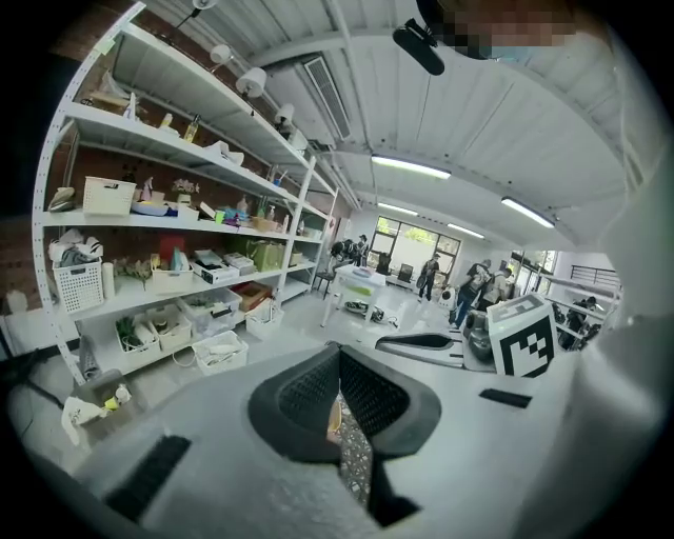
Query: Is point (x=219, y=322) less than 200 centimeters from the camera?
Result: yes
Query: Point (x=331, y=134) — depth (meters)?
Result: It's 1.920 meters away.
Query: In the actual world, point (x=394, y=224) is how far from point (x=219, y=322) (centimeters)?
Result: approx 517.1 centimeters
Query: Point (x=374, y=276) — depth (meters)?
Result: Its depth is about 2.108 meters.
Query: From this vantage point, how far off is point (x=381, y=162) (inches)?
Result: It's 85.2 inches away.
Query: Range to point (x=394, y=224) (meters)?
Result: That's 4.975 meters.
